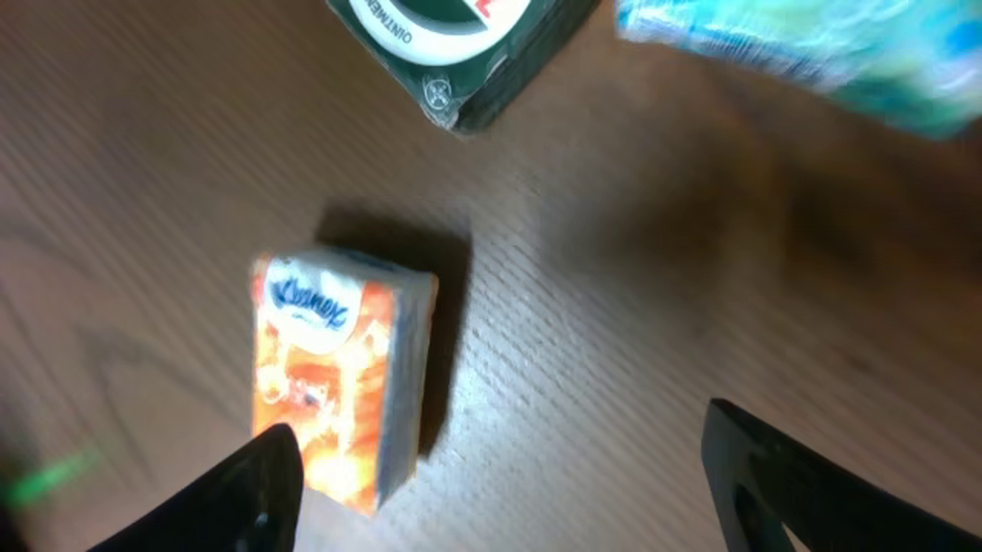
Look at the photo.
Robot, is the orange-and-white snack packet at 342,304 under 94 millimeters from your finger tips? Answer in JSON.
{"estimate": true}
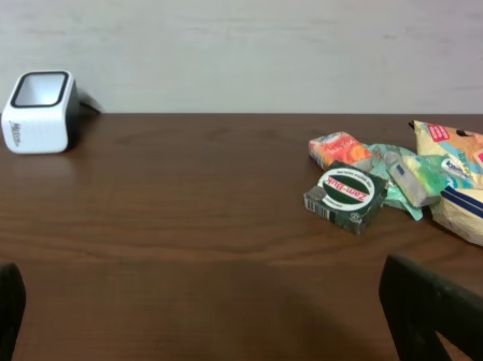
Robot, is the teal packet at 386,153 under 930 millimeters from your finger tips? Answer in JSON.
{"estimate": true}
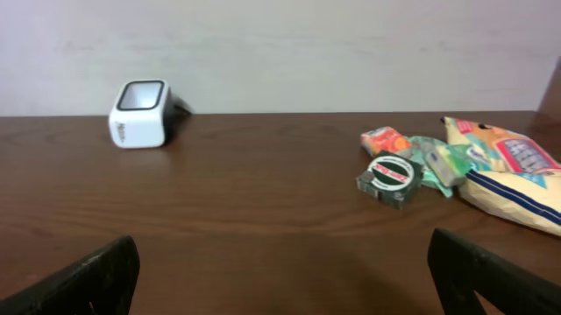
Robot, is the green Zam-Buk box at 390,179 under 500 millimeters from your finger tips? Answer in JSON.
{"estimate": true}
